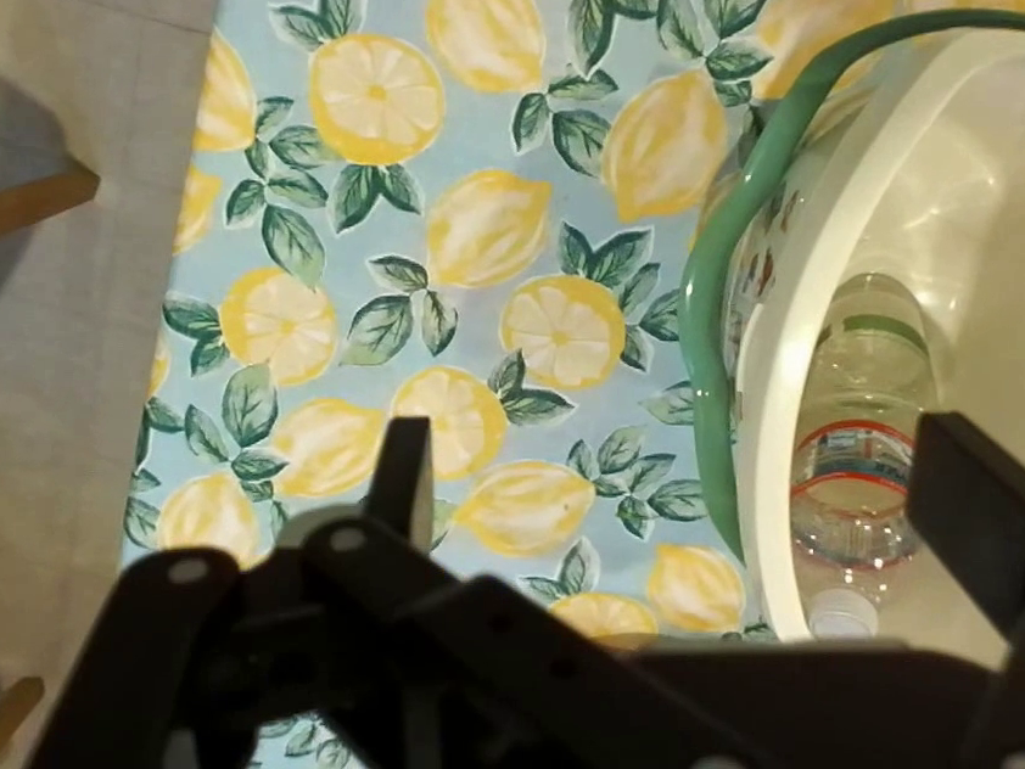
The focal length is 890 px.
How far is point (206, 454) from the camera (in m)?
0.60
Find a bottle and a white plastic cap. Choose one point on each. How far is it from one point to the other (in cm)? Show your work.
Bottle: pixel (846, 535), depth ≈ 42.1 cm
White plastic cap: pixel (840, 615), depth ≈ 38.5 cm
Gap across the image ≈ 3.1 cm
Depth gap = 42.1 − 38.5 = 3.6 cm
Total distance = √(gap across the image² + depth gap²) = √(3.1² + 3.6²) = 4.8 cm
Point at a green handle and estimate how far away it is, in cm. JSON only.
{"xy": [700, 310], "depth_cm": 48.5}
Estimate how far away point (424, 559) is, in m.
0.11
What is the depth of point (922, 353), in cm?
51.2
